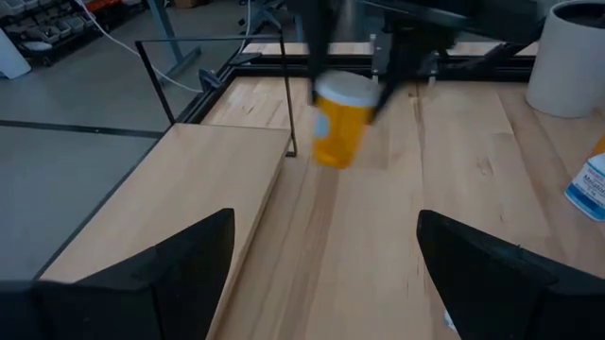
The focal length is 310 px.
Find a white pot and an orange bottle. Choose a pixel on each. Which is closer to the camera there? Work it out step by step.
White pot: pixel (565, 89), depth ≈ 46.0 cm
Orange bottle: pixel (347, 91), depth ≈ 21.9 cm
Depths: 21.9 < 46.0
Closer to the camera: orange bottle
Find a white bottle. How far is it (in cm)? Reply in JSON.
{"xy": [584, 193], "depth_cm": 34.7}
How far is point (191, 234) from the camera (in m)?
0.082
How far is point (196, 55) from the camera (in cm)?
300.9
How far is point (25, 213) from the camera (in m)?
1.607
